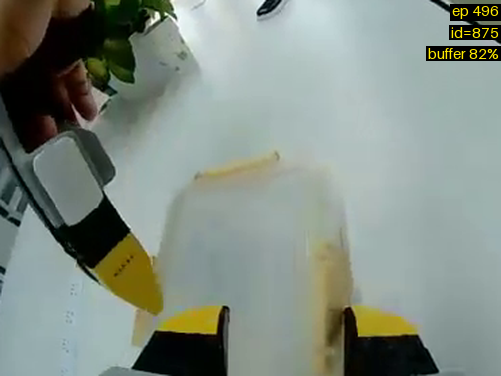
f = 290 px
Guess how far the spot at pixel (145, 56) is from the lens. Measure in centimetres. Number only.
46.8

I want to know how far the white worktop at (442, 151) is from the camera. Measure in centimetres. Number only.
18.1

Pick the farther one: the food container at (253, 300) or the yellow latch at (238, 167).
yellow latch

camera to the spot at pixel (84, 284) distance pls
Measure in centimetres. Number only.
33.1

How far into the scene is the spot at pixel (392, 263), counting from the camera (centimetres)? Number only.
16.5

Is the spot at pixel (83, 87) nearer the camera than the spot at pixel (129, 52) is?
yep

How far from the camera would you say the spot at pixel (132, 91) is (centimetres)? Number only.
53.9

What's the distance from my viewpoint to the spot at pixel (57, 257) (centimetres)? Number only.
42.0

